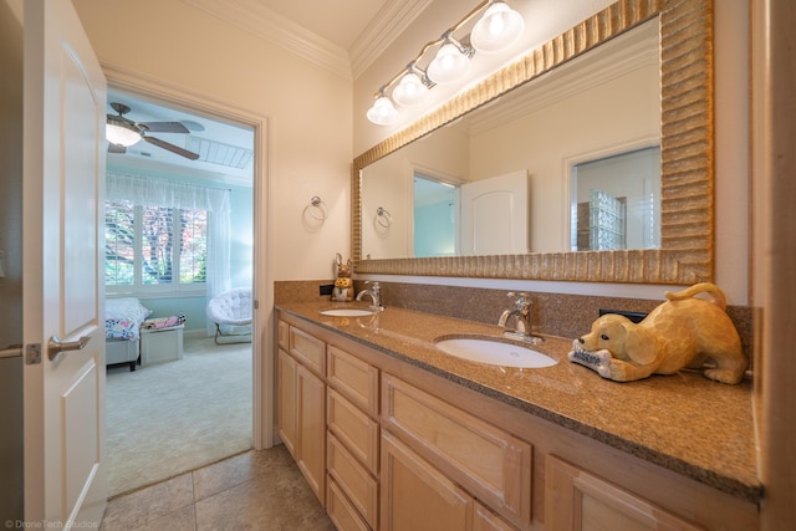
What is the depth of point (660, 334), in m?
0.64
